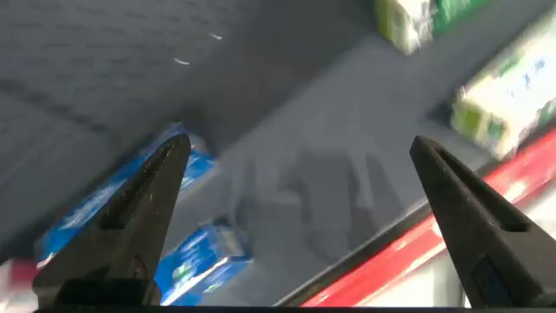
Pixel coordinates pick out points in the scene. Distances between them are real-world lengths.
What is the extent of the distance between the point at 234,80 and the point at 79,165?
0.777ft

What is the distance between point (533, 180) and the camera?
0.648ft

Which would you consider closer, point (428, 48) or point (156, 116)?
point (428, 48)

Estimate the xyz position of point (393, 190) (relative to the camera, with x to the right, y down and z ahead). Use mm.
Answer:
(92, 25, 223)

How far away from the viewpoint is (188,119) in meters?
0.333

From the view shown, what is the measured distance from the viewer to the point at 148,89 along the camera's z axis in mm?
354

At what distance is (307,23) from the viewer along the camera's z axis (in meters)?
0.318

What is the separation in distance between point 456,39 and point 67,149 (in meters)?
0.454

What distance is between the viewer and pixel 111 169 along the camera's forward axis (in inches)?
13.83

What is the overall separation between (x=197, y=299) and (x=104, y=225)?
189 millimetres

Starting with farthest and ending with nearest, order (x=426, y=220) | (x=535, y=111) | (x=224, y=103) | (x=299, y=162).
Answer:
(x=224, y=103) → (x=299, y=162) → (x=426, y=220) → (x=535, y=111)

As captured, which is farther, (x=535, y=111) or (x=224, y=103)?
(x=224, y=103)

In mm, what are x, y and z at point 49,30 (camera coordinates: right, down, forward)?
(-212, -120, 262)

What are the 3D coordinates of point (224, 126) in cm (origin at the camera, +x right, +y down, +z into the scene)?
(-5.8, -3.7, 31.2)

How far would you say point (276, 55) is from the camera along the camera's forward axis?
319 millimetres

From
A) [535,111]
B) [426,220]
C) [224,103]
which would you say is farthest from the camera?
[224,103]

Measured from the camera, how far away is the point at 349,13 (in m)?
0.303

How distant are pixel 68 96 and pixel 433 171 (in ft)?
1.198

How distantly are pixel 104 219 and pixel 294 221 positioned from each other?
180 mm

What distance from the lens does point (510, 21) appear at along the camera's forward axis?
237 mm

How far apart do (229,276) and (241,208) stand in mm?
60

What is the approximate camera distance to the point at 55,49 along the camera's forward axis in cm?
27.5

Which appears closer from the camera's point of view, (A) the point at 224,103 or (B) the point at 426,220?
(B) the point at 426,220
